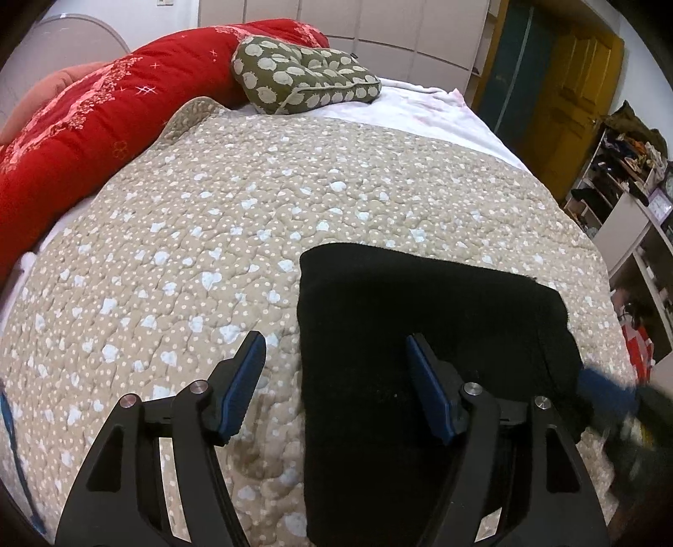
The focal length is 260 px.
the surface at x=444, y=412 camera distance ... 6.5 centimetres.
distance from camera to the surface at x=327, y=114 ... 45.3 centimetres.
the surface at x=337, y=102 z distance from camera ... 51.4 centimetres.
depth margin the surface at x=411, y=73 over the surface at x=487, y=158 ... 96.9 centimetres.
